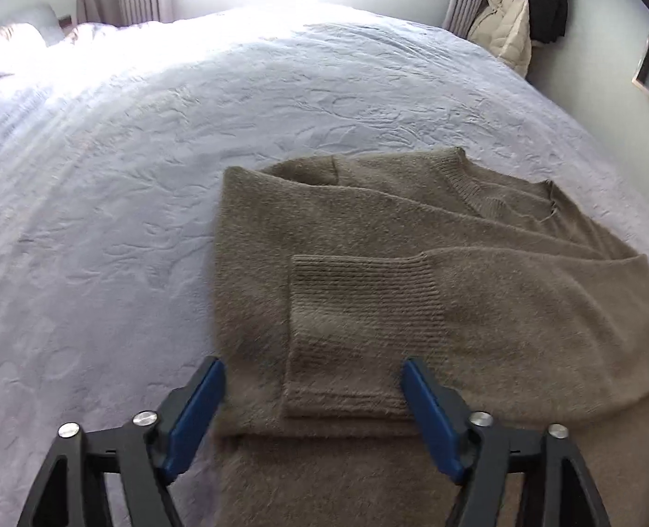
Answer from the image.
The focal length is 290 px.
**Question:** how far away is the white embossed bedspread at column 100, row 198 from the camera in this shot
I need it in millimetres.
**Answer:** about 170 millimetres

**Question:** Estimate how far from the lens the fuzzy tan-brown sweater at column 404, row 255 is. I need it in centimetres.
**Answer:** about 14.3 centimetres

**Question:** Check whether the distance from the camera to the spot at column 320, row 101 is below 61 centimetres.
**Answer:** yes

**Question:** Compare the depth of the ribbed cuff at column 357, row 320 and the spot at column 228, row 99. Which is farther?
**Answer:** the spot at column 228, row 99

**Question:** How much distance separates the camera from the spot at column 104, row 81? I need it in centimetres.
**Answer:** about 34.2 centimetres

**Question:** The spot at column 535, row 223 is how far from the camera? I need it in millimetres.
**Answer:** about 184 millimetres

